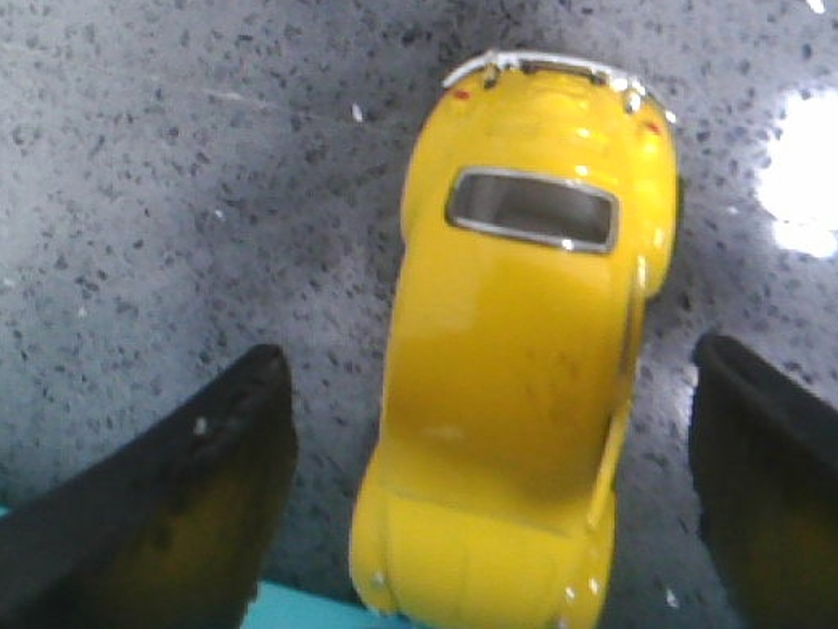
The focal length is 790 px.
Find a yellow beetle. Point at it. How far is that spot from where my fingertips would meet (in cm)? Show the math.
Where the fingertips would meet: pixel (482, 436), depth ≈ 11.6 cm
Yellow beetle: pixel (539, 201), depth ≈ 11.5 cm
Ahead = object depth - fingertip depth = 11.5 - 11.6 = -0.1 cm
Right of the fingertips ≈ 0.8 cm
Down from the fingertips ≈ -3.4 cm
Total distance = sqrt(ahead^2 + right^2 + down^2) = sqrt((-0.1)^2 + 0.8^2 + (-3.4)^2) = 3.5 cm
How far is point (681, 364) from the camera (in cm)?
14.8
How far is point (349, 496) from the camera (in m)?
0.16
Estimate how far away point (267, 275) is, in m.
0.16
